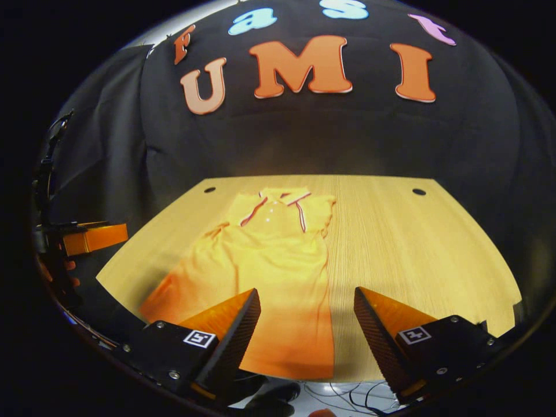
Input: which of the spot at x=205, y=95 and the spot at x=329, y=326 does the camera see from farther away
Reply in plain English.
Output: The farther one is the spot at x=205, y=95.
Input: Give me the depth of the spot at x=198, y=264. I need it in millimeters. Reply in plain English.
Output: About 320 mm.
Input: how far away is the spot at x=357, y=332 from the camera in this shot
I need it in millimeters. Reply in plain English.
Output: I'd estimate 173 mm.
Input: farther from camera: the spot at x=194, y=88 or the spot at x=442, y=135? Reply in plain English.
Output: I'd go with the spot at x=194, y=88.
